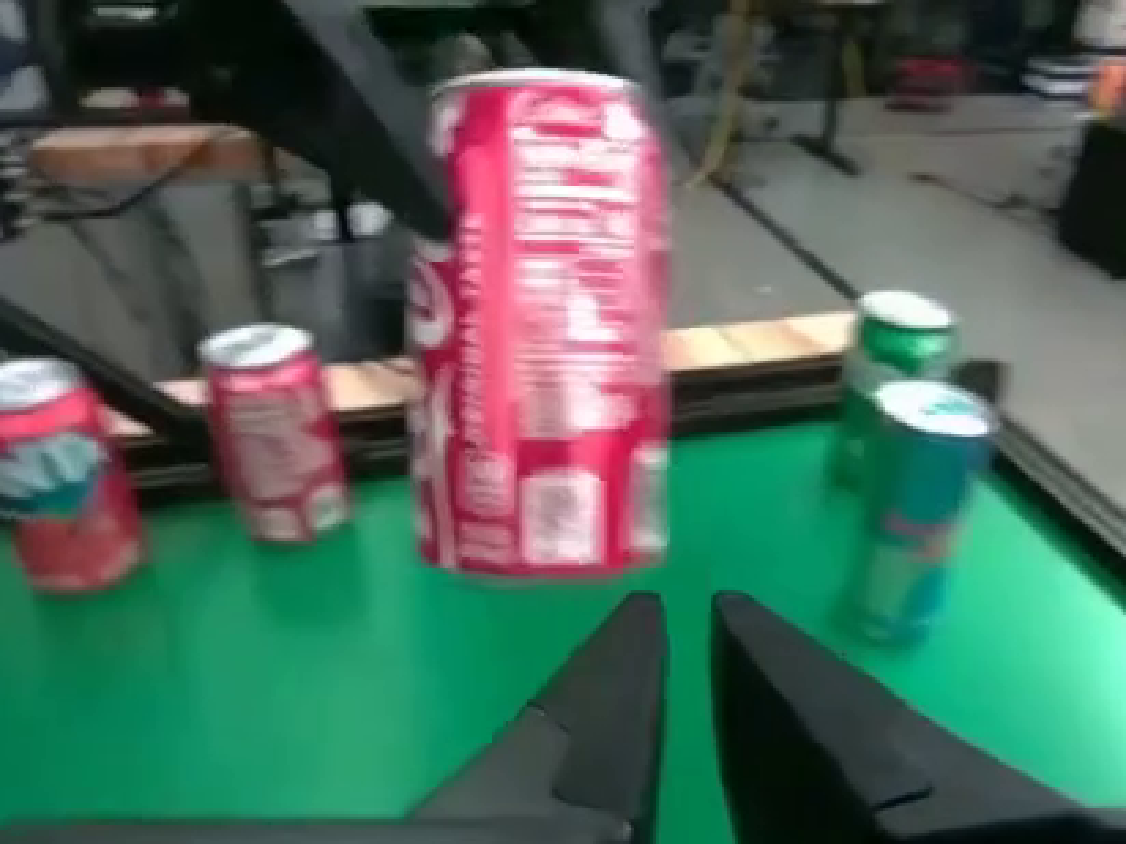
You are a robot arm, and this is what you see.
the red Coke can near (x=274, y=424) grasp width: 6.5 centimeters
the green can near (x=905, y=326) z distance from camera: 53.6 centimeters
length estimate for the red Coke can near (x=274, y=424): 12.7 centimeters
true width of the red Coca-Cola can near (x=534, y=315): 6.2 centimeters
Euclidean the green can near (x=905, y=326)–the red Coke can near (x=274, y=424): 37.0 centimeters
